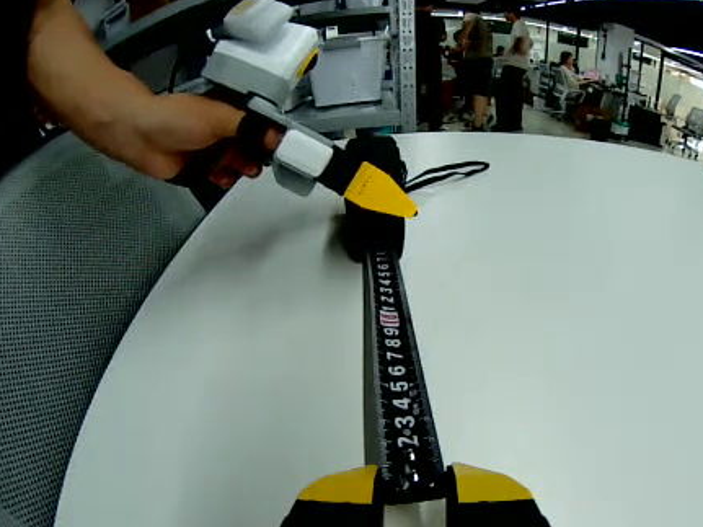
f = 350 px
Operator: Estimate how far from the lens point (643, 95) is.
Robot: 3348 mm
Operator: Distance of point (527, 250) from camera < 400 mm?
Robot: yep
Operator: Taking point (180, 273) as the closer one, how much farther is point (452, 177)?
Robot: 94 mm
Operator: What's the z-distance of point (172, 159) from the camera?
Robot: 230 mm
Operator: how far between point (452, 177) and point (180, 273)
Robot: 317 mm
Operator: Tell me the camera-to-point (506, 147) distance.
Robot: 491 mm
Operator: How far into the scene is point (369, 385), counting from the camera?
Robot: 164 mm
